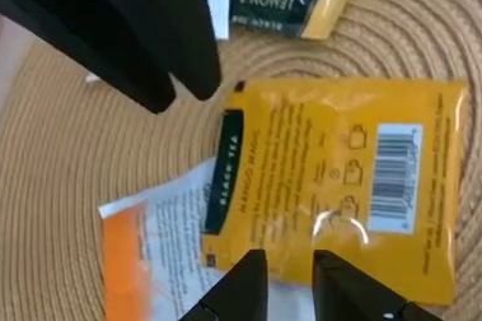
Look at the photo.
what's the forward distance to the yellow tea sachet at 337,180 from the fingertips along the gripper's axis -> about 0.9 inches
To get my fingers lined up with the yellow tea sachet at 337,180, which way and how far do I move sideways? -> 0.5 inches right
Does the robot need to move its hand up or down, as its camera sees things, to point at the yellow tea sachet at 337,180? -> up
